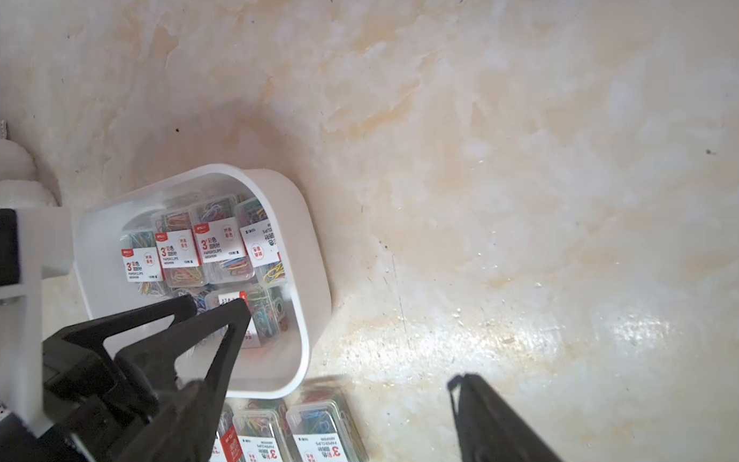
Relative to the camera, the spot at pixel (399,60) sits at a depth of 10 inches.
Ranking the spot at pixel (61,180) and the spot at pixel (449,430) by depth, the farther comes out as the spot at pixel (61,180).
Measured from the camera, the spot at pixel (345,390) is 13 inches away.
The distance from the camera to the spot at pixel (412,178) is 10 inches.
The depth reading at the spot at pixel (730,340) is 9 inches.
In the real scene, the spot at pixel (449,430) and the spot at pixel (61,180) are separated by 19 inches, point to point.
